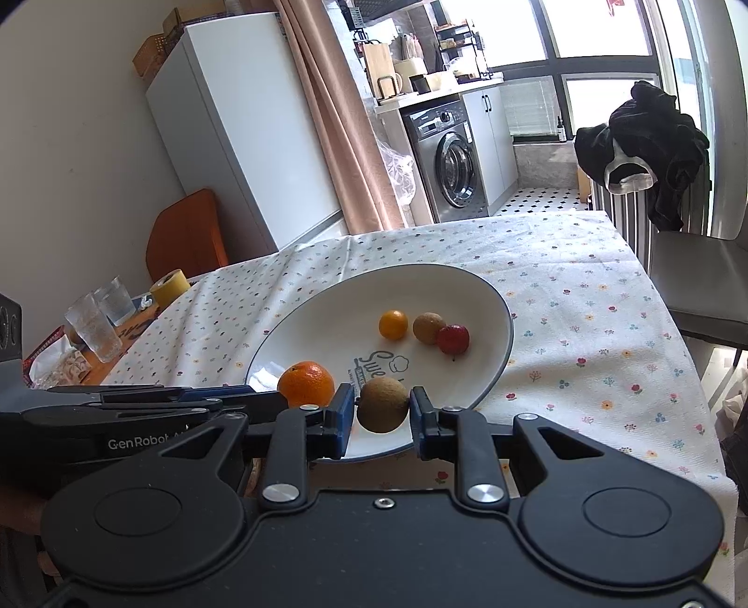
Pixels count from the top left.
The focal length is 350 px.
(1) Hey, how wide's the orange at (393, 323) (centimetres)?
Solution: 2.5 cm.
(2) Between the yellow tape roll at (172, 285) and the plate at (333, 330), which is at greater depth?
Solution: The yellow tape roll.
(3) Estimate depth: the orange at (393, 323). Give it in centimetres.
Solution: 29.1 cm.
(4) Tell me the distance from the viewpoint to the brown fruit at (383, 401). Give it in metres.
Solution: 0.124 m.
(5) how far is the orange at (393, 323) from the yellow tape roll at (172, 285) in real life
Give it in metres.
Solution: 0.510 m.
